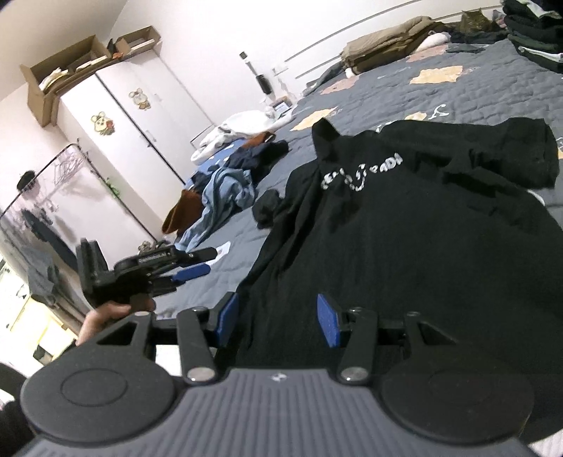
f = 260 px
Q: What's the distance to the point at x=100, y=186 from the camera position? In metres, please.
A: 2.05 meters
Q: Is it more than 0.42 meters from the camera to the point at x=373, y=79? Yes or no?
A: Yes
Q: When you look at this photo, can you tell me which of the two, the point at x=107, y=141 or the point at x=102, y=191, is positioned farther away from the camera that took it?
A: The point at x=102, y=191
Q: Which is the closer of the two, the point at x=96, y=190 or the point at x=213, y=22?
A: The point at x=213, y=22
